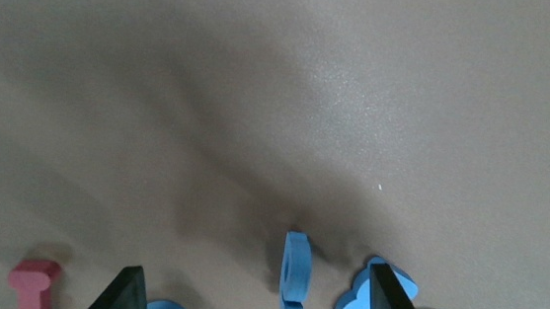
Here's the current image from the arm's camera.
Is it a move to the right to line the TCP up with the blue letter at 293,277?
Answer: yes
